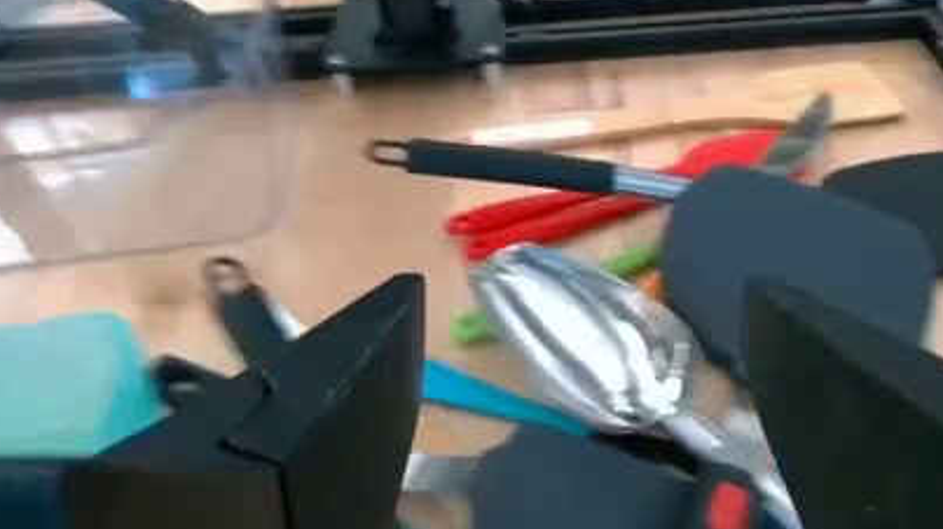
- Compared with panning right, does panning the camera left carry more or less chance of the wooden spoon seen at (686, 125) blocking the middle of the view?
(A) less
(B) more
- A
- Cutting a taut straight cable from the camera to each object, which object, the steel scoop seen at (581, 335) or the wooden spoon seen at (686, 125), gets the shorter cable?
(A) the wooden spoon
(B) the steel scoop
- B
